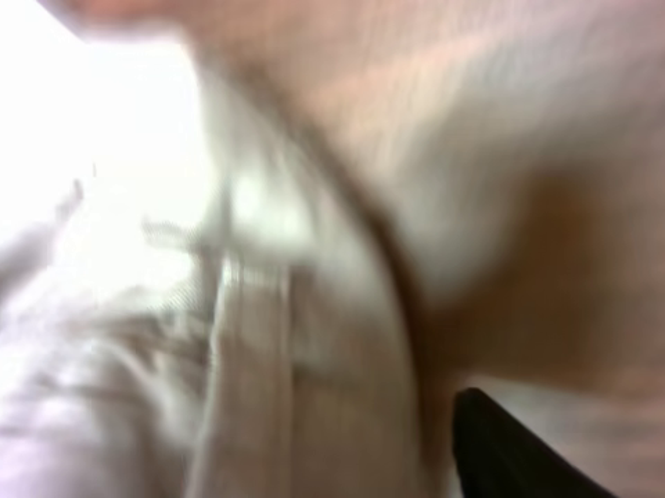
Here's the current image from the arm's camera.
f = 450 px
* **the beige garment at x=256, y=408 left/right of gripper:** Left
